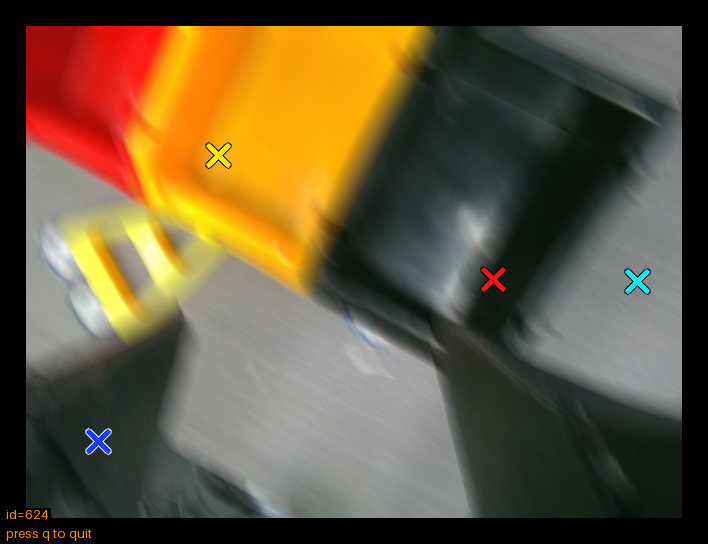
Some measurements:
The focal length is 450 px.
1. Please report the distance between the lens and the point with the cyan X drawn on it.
~30.6 centimetres.
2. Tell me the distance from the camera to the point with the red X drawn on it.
~31.4 centimetres.
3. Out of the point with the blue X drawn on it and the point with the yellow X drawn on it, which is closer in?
The point with the blue X drawn on it.
